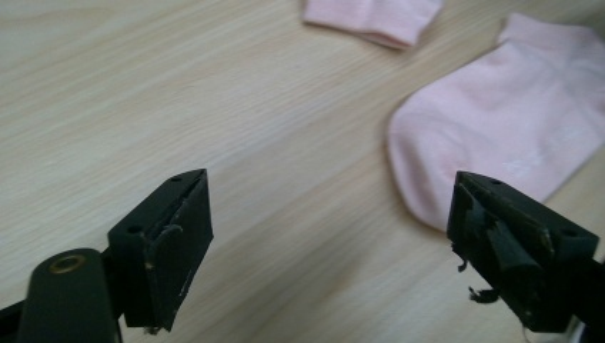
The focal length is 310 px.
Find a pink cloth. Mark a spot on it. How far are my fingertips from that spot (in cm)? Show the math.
Where the fingertips would meet: pixel (329, 192), depth ≈ 11.4 cm
Pink cloth: pixel (505, 122), depth ≈ 16.3 cm
Ahead = object depth − fingertip depth = 16.3 − 11.4 = 4.9 cm
Right of the fingertips ≈ 9.8 cm
Down from the fingertips ≈ -3.4 cm
Total distance = √(ahead² + right² + down²) = √(4.9² + 9.8² + (-3.4)²) = 11.5 cm
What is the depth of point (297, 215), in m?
0.135
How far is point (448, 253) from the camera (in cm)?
13.9
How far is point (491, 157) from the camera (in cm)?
15.4
